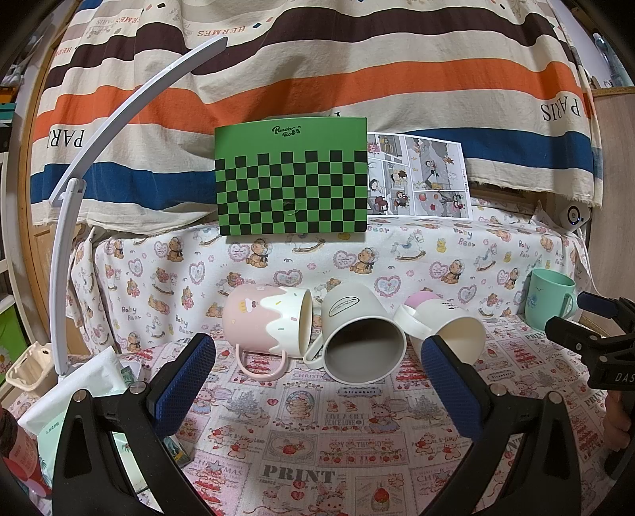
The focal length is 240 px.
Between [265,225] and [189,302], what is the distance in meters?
0.163

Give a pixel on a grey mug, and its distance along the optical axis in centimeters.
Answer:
(360, 337), 27.5 centimeters

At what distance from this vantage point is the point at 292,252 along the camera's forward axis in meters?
0.292

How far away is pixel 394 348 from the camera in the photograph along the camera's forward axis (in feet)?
0.758

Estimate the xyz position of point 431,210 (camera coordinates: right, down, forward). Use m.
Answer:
(0.196, -0.092, 0.371)

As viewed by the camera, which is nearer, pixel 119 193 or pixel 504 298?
pixel 119 193

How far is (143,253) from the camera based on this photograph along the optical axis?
30.6 centimetres

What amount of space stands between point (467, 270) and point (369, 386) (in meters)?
0.211

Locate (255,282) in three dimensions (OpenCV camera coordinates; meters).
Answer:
(-0.077, 0.022, 0.307)

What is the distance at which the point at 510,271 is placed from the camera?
299 millimetres

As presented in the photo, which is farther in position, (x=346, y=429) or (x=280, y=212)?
(x=280, y=212)

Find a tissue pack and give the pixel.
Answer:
(85, 377)

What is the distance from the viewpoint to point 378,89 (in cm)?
33.5

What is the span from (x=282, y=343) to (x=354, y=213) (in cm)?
16.0

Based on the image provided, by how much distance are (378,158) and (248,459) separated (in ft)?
1.411

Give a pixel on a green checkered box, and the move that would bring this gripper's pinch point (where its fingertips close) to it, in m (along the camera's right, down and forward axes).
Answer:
(292,177), offset (-0.025, -0.129, 0.119)

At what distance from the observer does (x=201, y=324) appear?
1.039 ft

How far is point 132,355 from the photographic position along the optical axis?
0.250 meters

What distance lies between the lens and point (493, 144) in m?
0.316

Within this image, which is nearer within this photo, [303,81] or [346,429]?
[346,429]
